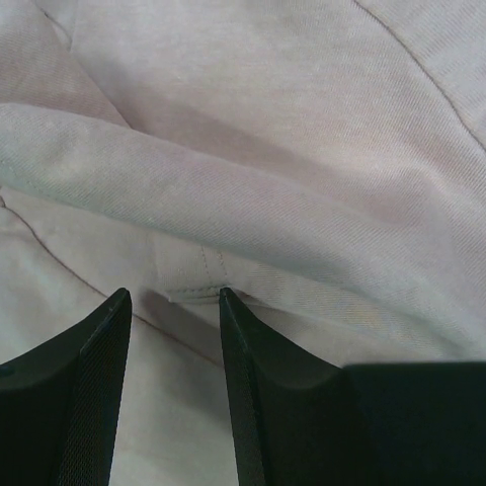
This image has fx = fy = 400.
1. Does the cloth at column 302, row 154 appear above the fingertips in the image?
Yes.
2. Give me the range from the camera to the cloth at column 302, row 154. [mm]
138 millimetres.
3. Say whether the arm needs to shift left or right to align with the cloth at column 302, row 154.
Right.
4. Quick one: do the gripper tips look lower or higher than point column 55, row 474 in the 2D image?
Higher.
